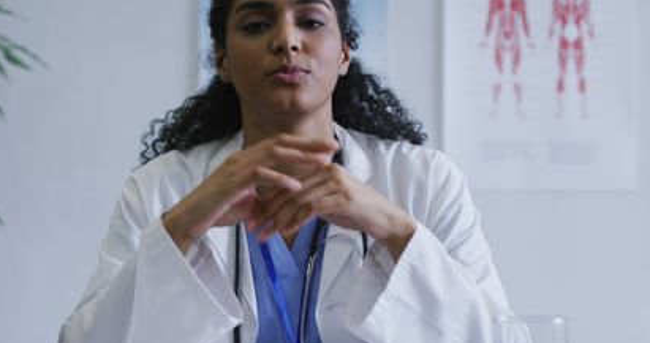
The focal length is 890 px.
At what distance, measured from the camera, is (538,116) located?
9.19 feet

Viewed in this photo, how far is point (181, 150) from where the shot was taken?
1.58m

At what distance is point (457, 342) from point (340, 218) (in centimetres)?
23

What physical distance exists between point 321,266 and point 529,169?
157 cm

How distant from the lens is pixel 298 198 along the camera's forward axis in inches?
46.7

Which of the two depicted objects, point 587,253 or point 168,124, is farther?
point 587,253

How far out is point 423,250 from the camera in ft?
3.91

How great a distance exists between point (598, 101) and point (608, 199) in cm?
31

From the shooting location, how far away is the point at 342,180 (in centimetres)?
120

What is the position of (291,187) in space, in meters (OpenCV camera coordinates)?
(-0.04, 0.02, 1.17)

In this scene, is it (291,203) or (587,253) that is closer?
(291,203)

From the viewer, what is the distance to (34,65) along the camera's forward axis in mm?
2763

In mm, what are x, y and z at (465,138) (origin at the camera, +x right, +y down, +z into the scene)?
(438, -103, 2788)

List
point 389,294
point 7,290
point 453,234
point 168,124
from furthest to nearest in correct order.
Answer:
1. point 7,290
2. point 168,124
3. point 453,234
4. point 389,294

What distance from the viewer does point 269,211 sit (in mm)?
1222

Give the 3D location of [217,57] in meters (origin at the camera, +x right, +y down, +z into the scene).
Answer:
(-0.19, -0.20, 1.55)

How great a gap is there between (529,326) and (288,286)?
66 centimetres

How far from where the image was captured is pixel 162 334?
116 centimetres

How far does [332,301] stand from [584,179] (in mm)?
1660

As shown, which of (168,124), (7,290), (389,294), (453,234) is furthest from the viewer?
(7,290)

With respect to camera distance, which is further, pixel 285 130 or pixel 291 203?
pixel 285 130

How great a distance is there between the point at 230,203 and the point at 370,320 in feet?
0.79

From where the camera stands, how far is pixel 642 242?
9.15 feet
